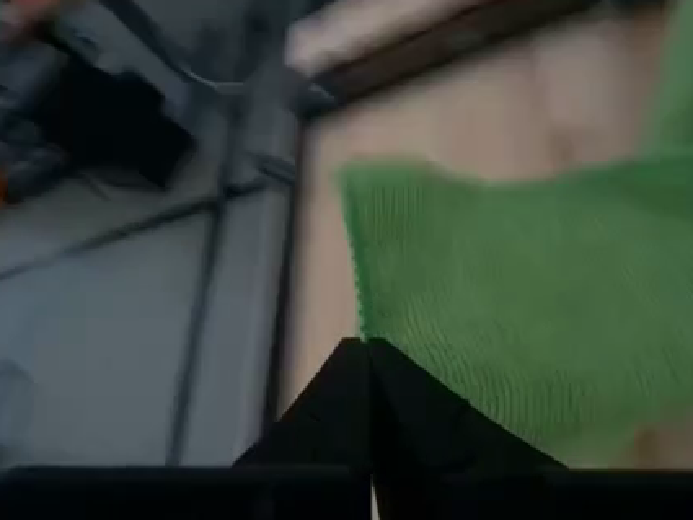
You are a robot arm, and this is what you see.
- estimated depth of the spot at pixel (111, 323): 78.5 in.
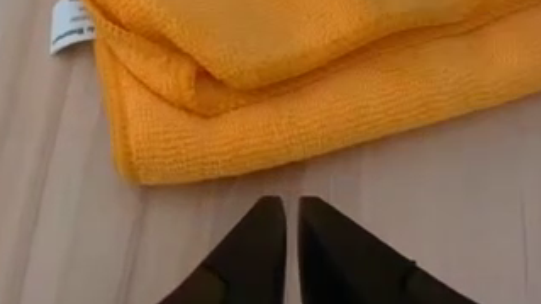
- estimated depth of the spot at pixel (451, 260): 6.8 in.
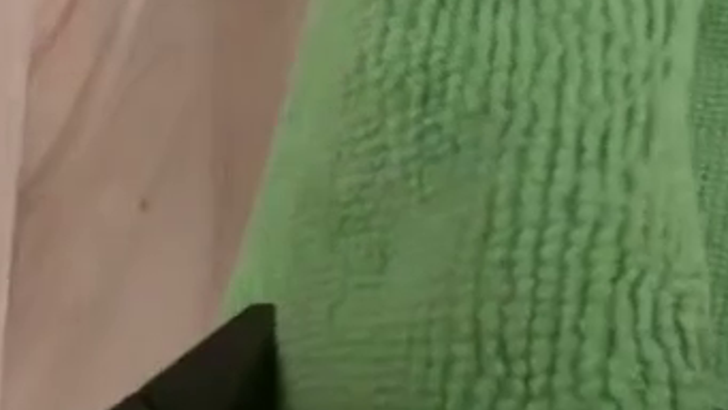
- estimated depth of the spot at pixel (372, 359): 3.0 in.
